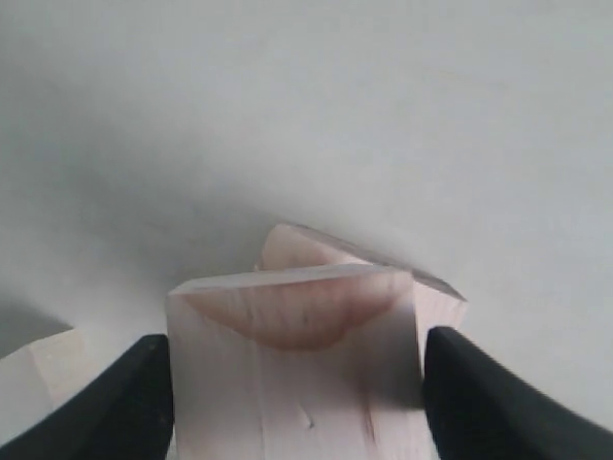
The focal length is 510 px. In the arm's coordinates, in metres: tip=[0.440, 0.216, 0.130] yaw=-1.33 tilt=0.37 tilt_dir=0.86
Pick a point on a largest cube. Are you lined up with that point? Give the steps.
Largest cube: pixel (296, 387)
Spot straight below the gripper: (295, 370)
Error right in the image ≈ 0.001 m
Error up in the image ≈ 0.000 m
Image right, in the arm's axes = (cos(yaw), sin(yaw)) = (cos(-1.33), sin(-1.33)) = (0.238, -0.971)
Image up, in the arm's axes = (-sin(yaw), cos(yaw)) = (0.971, 0.238)
Move = error right × image right + error up × image up = 0.001 × (0.238, -0.971) + 0.000 × (0.971, 0.238) = (0.000, -0.001) m
Target = tip + move = (0.440, 0.216) + (0.000, -0.001) = (0.440, 0.215) m
Length of the move = √(0.000² + (-0.001)²) = 0.001 m
Lined up (within 0.02 m)? 0.001 < 0.02, so yes
